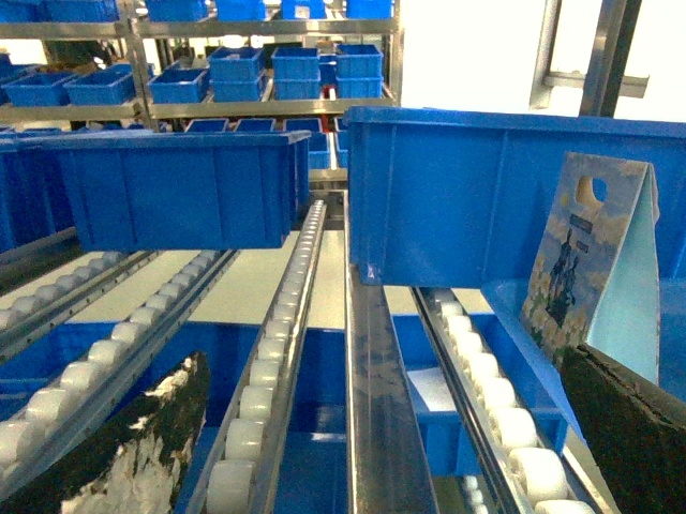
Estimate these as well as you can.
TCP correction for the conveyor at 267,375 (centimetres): left by 7.5, down by 17.6
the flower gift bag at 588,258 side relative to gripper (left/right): right
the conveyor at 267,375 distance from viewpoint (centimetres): 33.9
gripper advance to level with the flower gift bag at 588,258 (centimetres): 17.3
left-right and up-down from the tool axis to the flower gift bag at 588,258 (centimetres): right by 14.9, down by 7.0
